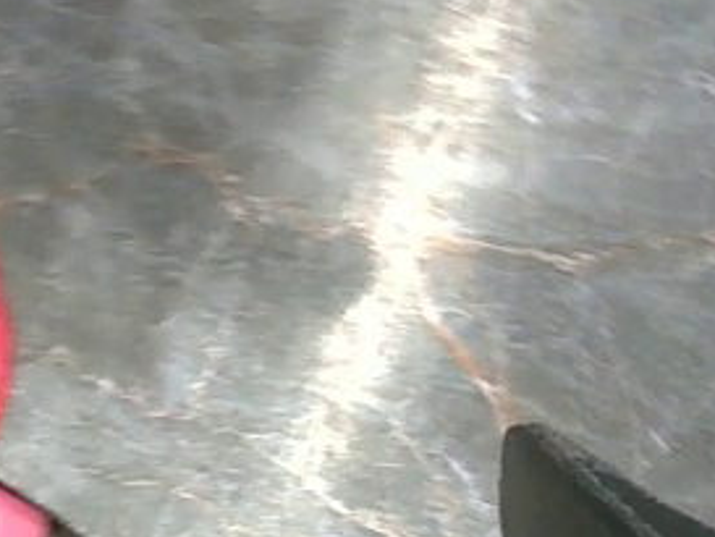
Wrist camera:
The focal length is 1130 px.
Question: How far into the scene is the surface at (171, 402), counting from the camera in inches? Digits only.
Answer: 9.6

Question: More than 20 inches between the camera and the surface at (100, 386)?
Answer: no

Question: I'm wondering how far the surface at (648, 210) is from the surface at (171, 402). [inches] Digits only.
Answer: 4.3

